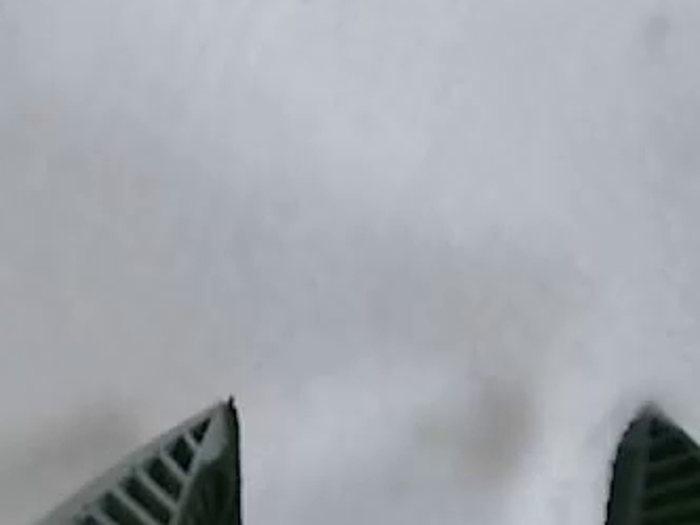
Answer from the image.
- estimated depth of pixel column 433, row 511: 5.6 inches
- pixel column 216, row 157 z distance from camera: 5.5 inches
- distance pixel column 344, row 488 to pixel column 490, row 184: 2.0 inches
